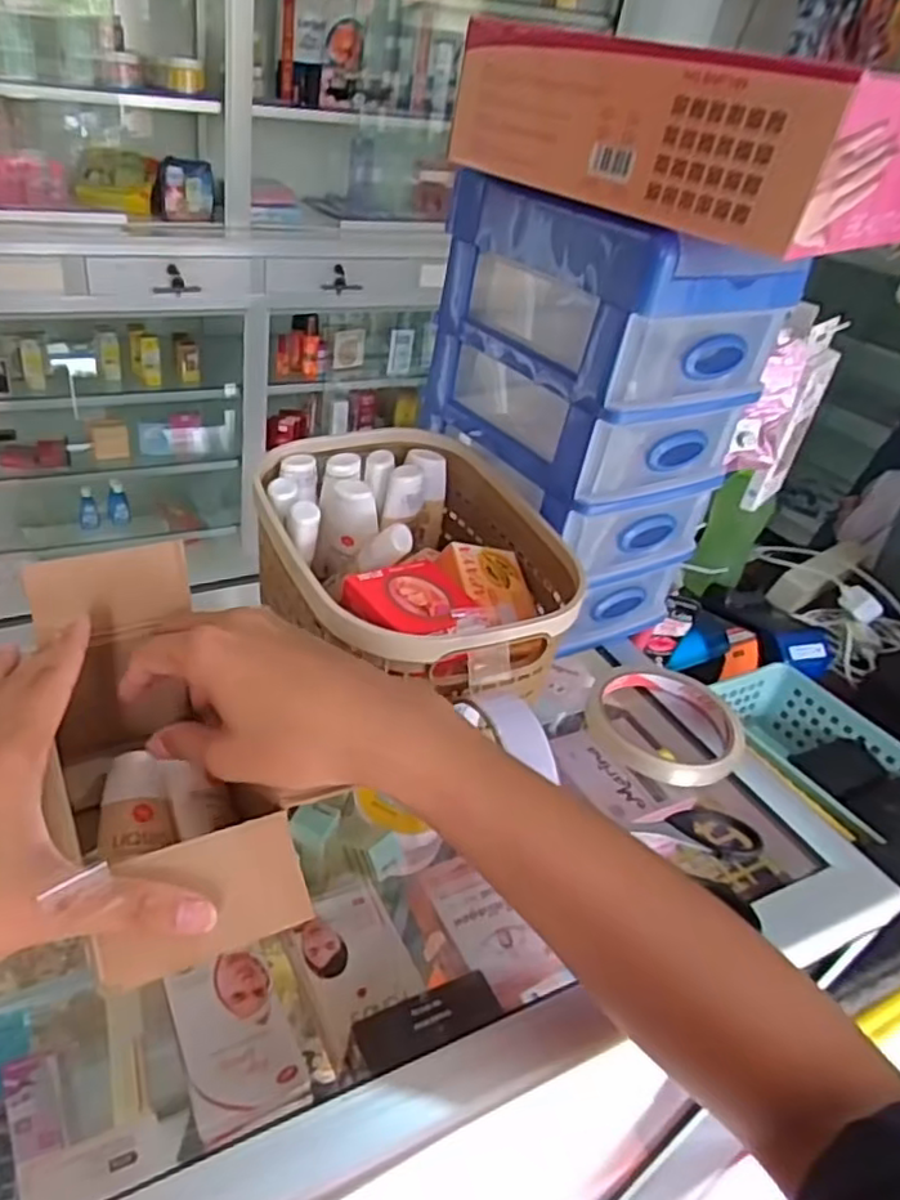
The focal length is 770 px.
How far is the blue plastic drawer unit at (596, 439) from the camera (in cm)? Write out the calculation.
Edges: (682, 235), (568, 649)
Actual size ≈ 29.2 cm
Apparent size = √((682 − 568)² + (649 − 235)²) = 429 px
Depth = focal length × actual size / apparent size = 770 × 29.2 / 429 = 52.4 cm
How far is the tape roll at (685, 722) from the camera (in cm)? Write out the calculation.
Edges: (586, 728), (743, 728)
Actual size ≈ 10.2 cm
Apparent size = 743 − 586 = 157 px
Depth = focal length × actual size / apparent size = 770 × 10.2 / 157 = 50.0 cm
